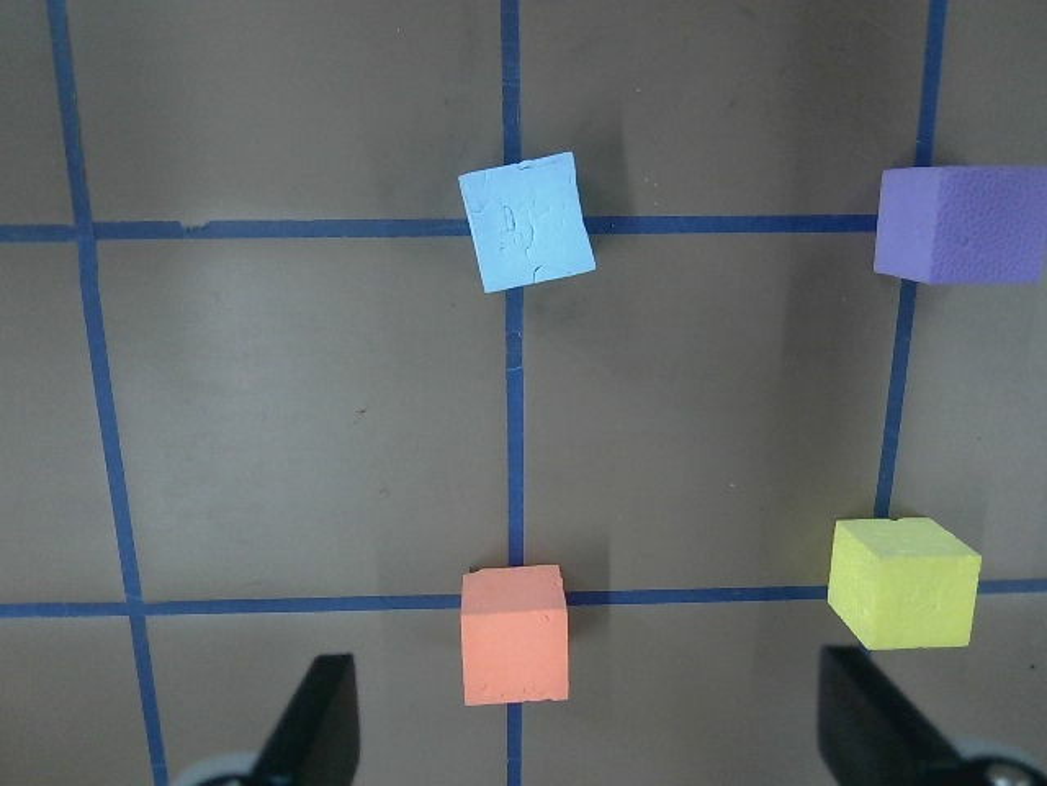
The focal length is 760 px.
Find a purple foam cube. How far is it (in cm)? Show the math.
Location: (957, 221)
Edge pixels: (960, 166), (960, 284)
Apparent size = 284 - 166 = 118 px
Physical size ≈ 6.0 cm
Distance = focal length × physical size / apparent size = 760 × 6.0 / 118 = 38.6 cm
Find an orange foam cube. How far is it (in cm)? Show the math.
Location: (516, 634)
Edge pixels: (512, 566), (518, 704)
Apparent size = √((518 - 512)² + (704 - 566)²) = 138 px
Physical size ≈ 8.1 cm
Distance = focal length × physical size / apparent size = 760 × 8.1 / 138 = 44.6 cm
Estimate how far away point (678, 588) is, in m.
0.500
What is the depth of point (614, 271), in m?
0.448
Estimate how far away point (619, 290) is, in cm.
45.2
